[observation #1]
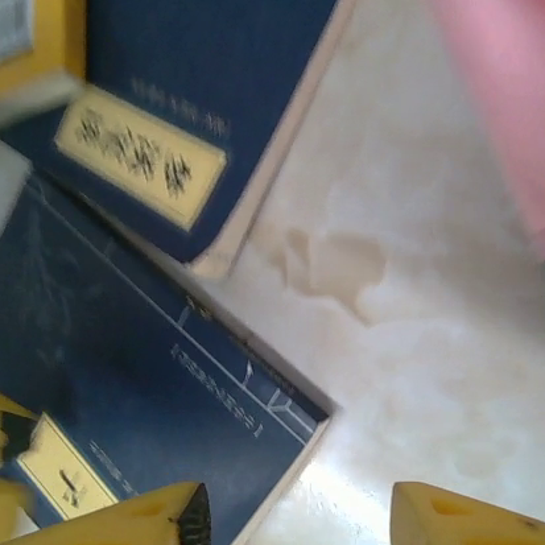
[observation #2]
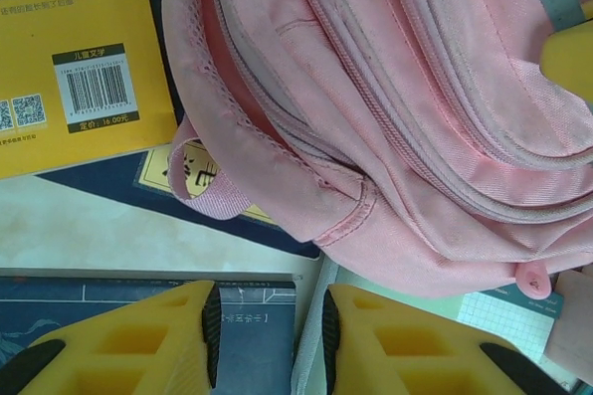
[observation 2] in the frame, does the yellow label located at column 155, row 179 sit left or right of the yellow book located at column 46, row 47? Right.
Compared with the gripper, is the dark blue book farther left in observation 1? Yes.
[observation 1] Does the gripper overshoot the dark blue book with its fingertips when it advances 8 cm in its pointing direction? No.
